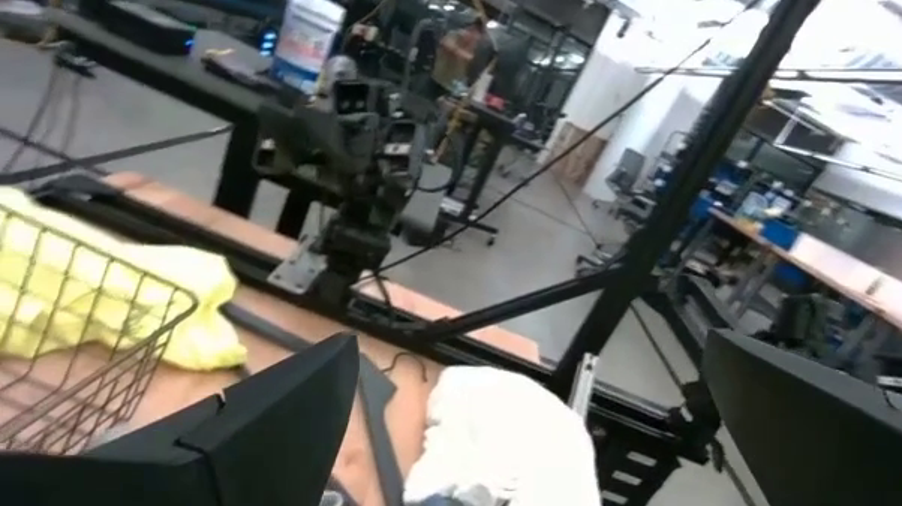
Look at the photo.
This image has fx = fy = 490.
How far is the basket at 92,312 from the end effector fingertips? Tell me briefly. Answer: Approximately 0.449 m.
